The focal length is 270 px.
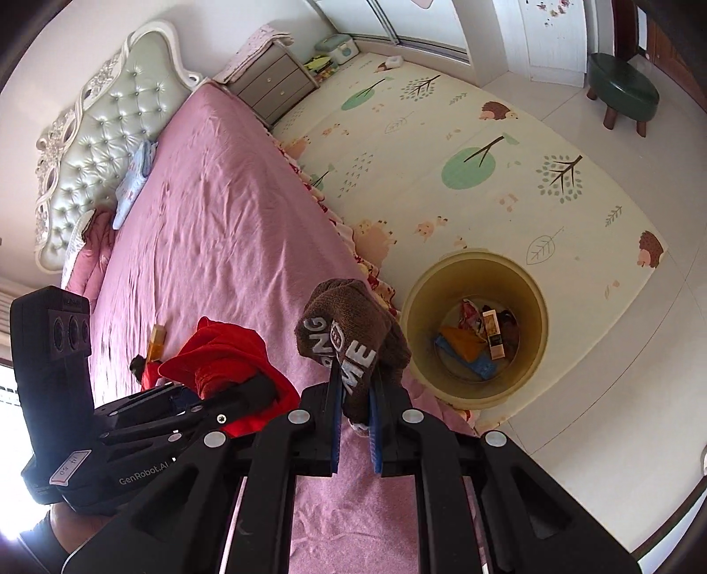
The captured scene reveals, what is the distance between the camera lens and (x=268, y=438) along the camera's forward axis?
0.222 ft

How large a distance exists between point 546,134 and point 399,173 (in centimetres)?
60.5

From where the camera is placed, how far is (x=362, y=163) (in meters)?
1.005

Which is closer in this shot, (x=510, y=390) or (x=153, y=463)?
(x=153, y=463)

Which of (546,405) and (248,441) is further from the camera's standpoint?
(546,405)

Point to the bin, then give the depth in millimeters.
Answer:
[475,283], 610 millimeters

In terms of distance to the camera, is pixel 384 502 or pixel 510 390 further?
pixel 510 390

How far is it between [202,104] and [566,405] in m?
1.778

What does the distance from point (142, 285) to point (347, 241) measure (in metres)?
0.640

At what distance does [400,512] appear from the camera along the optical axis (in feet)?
0.644

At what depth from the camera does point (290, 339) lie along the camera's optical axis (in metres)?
0.312

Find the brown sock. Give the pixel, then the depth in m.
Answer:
(354, 336), 0.101 m

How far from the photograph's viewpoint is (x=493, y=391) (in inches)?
18.52

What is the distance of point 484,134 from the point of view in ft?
2.551

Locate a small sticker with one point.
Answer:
[71,467]

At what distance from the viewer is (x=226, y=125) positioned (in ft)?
2.107

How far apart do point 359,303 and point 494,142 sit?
0.989m

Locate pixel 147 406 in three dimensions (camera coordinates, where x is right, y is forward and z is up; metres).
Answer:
(-0.137, 0.133, -0.074)

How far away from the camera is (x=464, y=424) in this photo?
1.198 feet

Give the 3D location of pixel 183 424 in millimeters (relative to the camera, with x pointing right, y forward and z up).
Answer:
(-79, 99, -60)
